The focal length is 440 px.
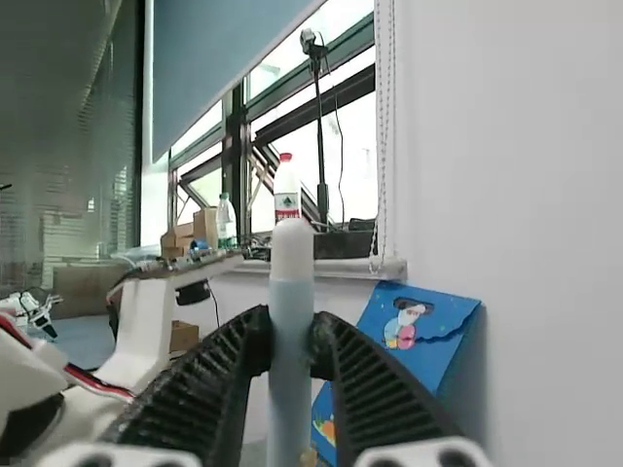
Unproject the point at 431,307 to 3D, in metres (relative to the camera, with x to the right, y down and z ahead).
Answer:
(0.151, 0.101, 0.600)

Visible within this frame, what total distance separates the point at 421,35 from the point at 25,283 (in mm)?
2670

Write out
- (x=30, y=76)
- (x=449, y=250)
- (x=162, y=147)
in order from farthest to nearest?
(x=30, y=76), (x=162, y=147), (x=449, y=250)

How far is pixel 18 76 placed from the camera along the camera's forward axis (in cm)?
253.1

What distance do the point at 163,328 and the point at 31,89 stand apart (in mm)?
3031

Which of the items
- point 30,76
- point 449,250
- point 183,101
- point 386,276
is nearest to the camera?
point 449,250

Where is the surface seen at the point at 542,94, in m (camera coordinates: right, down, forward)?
(0.256, -0.161, 0.510)

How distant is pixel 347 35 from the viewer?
45.36 inches

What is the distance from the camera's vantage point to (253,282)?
1.17 metres

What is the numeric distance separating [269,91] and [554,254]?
1.32m

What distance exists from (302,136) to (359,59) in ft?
1.25

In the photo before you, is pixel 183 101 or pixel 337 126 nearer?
pixel 337 126

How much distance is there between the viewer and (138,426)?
8.0cm

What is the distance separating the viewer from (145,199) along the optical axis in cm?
284.7

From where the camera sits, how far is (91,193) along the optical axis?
272.6cm

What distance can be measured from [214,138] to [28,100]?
1308mm

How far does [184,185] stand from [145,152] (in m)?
0.38

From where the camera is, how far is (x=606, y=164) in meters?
0.45

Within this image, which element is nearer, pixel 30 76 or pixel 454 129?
pixel 454 129

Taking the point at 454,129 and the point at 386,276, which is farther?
the point at 386,276

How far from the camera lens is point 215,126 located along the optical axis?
2085 mm

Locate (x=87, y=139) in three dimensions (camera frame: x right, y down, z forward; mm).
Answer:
(-1449, -585, 2728)

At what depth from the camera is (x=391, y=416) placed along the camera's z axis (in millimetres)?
86
